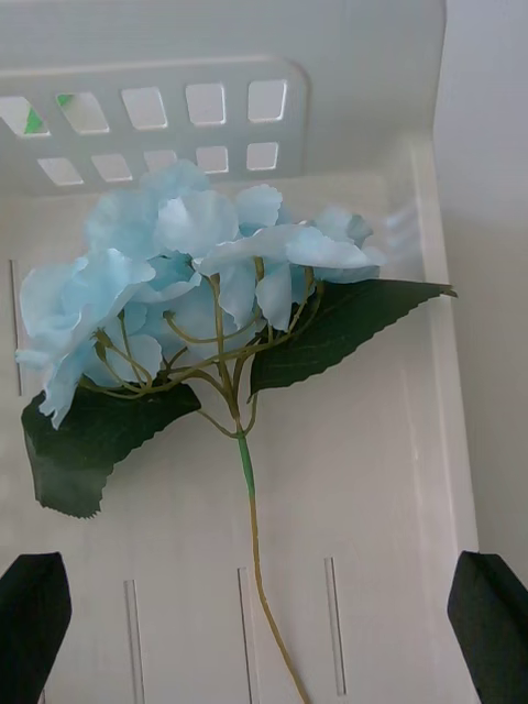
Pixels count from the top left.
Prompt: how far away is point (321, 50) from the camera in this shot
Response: About 15.7 centimeters

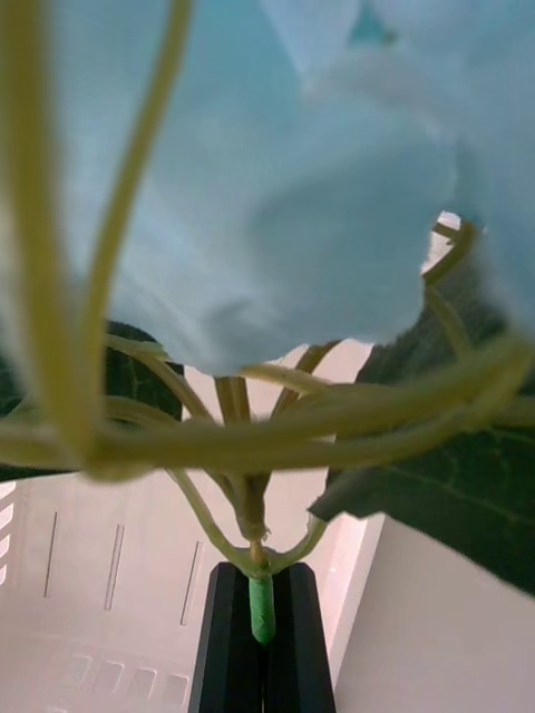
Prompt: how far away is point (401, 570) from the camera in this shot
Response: About 33.9 centimeters

